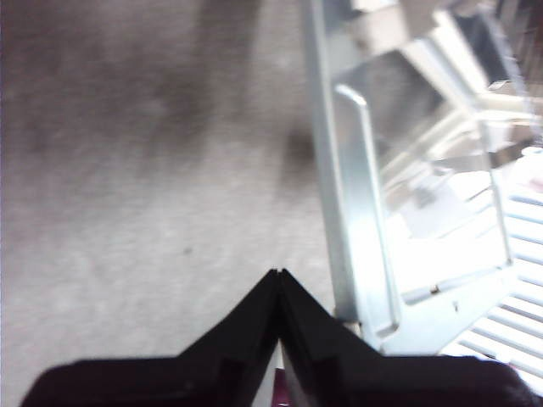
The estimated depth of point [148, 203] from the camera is sixteen centimetres.
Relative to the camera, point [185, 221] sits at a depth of eighteen centimetres.
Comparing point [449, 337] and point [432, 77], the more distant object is point [432, 77].
